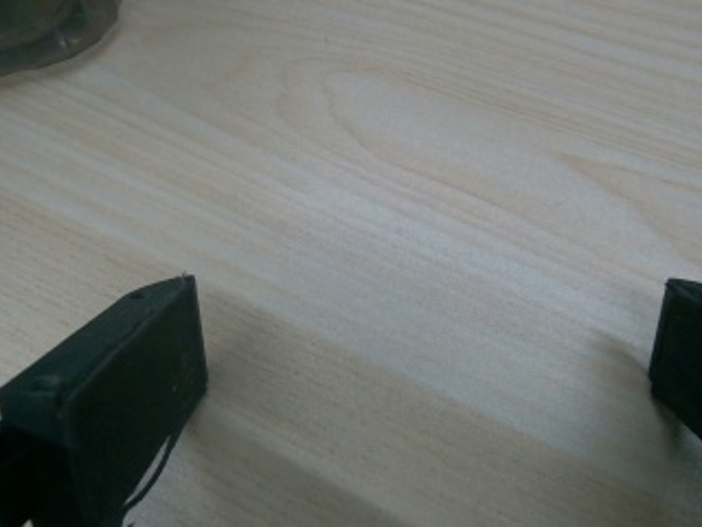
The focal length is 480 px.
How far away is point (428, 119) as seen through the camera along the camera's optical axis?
128mm

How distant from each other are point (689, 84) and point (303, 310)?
0.127 m

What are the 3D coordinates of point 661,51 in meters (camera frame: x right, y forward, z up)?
(0.094, 0.137, 0.064)

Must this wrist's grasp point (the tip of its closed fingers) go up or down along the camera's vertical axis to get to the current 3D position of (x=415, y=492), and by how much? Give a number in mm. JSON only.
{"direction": "down", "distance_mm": 34}

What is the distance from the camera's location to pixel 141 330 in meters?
0.066

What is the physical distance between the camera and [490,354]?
0.097 meters

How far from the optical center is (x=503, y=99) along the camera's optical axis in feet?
0.428

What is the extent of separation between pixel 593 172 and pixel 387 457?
8.6 cm

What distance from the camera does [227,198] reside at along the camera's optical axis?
119mm

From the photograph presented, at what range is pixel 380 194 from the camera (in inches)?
4.64

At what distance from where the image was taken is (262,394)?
0.317 feet

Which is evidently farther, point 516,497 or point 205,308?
point 205,308

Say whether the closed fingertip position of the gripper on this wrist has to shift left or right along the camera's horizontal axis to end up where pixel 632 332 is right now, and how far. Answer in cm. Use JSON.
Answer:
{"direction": "right", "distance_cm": 4.4}

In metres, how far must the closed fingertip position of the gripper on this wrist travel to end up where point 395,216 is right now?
0.021

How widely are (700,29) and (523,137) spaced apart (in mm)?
76

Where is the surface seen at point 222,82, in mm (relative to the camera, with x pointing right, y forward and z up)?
(-37, 139, 52)

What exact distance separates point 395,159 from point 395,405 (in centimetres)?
6.2

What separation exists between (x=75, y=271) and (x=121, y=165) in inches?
1.20

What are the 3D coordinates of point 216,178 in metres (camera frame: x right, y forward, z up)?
(-0.034, 0.123, 0.021)

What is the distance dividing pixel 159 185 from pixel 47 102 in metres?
0.048

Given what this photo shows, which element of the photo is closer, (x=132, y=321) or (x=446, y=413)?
(x=132, y=321)

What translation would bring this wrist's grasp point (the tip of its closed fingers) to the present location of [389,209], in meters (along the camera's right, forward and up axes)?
(-0.007, 0.004, 0.022)

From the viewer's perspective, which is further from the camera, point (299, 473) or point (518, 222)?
point (518, 222)

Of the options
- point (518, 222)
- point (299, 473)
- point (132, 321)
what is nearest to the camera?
point (132, 321)

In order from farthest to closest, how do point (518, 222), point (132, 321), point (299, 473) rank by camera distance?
1. point (518, 222)
2. point (299, 473)
3. point (132, 321)

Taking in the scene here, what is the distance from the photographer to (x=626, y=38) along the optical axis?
0.140m

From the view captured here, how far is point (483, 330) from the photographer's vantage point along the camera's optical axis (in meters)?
0.100
